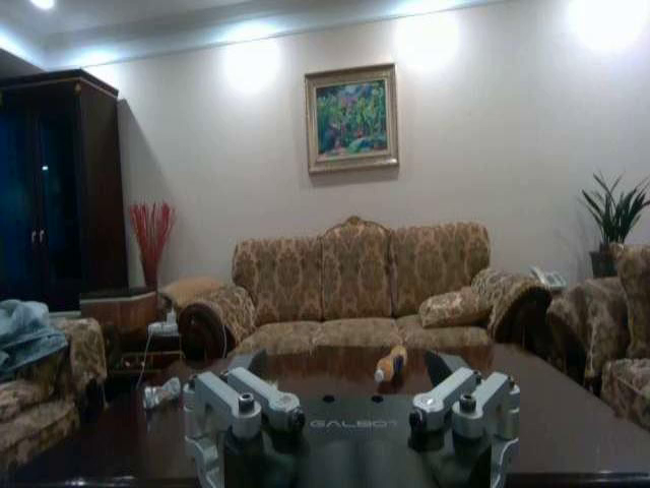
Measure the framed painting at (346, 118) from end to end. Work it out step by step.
Physical span ≈ 77.8 cm
Opposite edges: (307, 121), (396, 116)
Span in the image = √((396 - 307)² + (121 - 116)²) = 89 px
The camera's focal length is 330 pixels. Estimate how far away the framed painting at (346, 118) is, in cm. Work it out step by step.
Depth = focal length · physical span / span in the image = 330 · 77.8 / 89 = 288.5 cm
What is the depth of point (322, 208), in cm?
293.7
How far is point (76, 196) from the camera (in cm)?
273.4
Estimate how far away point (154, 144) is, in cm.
309.6
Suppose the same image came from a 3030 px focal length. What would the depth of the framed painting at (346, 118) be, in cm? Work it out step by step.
Depth = focal length · physical span / span in the image = 3030 · 77.8 / 89 = 2648.7 cm
